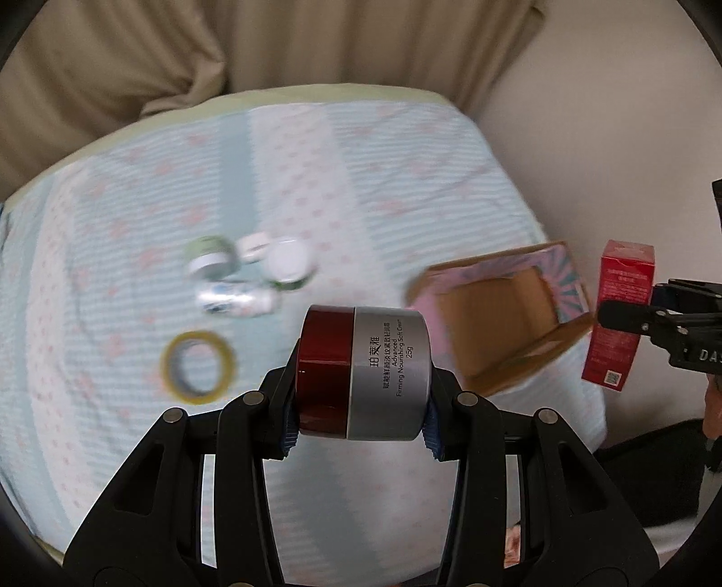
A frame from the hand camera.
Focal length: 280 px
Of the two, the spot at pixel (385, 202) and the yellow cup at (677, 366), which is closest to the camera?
not in frame
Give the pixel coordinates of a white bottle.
(239, 300)
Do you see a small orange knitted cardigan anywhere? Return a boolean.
false
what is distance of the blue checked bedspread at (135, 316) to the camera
~12.4 inches
